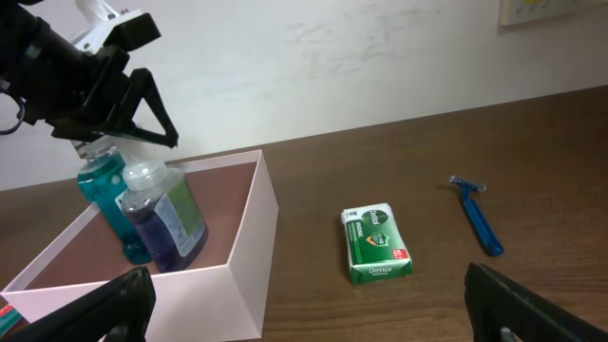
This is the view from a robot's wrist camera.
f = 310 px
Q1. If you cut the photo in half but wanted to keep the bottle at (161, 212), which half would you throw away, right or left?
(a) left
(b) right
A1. b

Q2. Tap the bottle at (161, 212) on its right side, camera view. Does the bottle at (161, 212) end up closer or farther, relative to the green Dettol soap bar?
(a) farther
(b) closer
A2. a

